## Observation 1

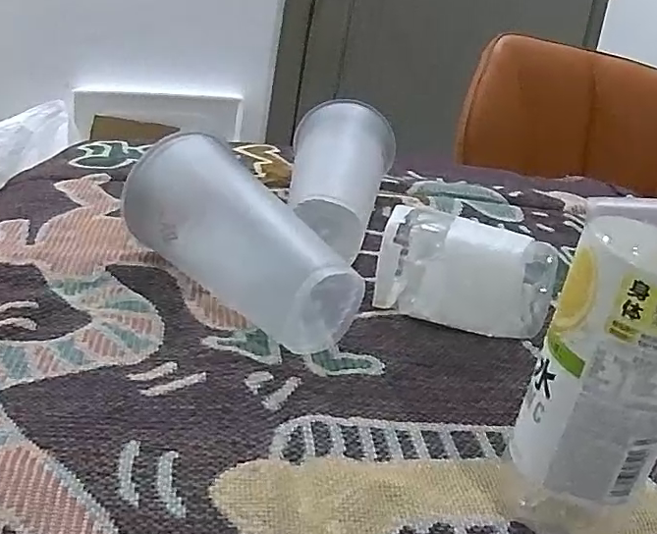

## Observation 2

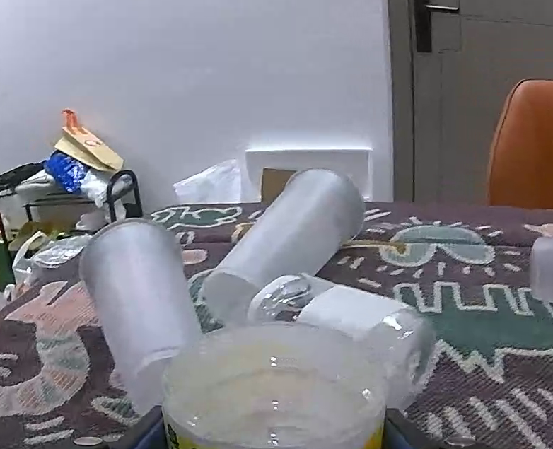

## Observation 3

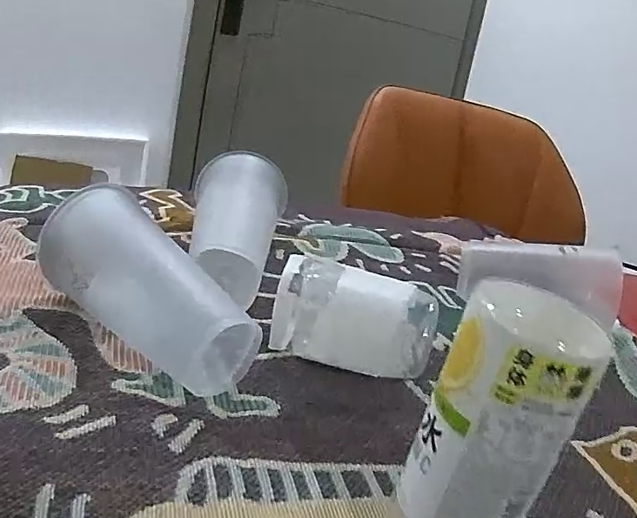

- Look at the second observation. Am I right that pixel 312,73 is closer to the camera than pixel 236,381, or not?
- no
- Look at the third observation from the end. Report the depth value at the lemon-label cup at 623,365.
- 0.239 m
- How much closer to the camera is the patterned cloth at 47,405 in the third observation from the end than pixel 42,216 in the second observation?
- 1.679 m
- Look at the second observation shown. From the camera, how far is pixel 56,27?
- 1.918 m
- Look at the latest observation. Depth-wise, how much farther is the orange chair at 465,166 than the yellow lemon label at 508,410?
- 0.882 m
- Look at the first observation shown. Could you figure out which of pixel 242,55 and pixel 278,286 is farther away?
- pixel 242,55
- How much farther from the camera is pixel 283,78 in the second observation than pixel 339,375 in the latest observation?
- 1.398 m
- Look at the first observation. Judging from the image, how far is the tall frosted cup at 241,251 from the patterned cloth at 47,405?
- 0.130 m
